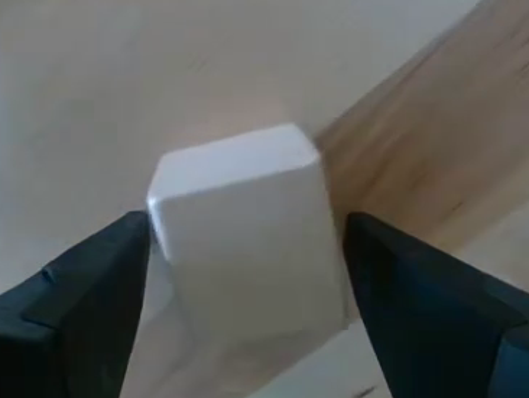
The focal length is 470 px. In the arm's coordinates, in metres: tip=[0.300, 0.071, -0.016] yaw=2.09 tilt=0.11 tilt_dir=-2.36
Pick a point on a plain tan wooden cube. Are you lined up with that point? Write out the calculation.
Plain tan wooden cube: pixel (244, 238)
Going straight down, the gripper lands at: (256, 236)
Offset right in the picture ≈ -0.004 m
Offset up in the picture ≈ 0.008 m
Picture right, in the arm's axes = (cos(yaw), sin(yaw)) = (cos(2.09), sin(2.09)) = (-0.496, 0.868)
Picture up, in the arm's axes = (-sin(yaw), cos(yaw)) = (-0.868, -0.496)
Move = offset right · picture right + offset up · picture up = -0.004 · (-0.496, 0.868) + 0.008 · (-0.868, -0.496) = (-0.005, -0.007) m
Goal = tip + move = (0.300, 0.071) + (-0.005, -0.007) = (0.295, 0.064) m
Distance to move = √((-0.005)² + (-0.007)²) = 0.009 m
Lined up (within 0.02 m)? 0.009 < 0.02, so yes
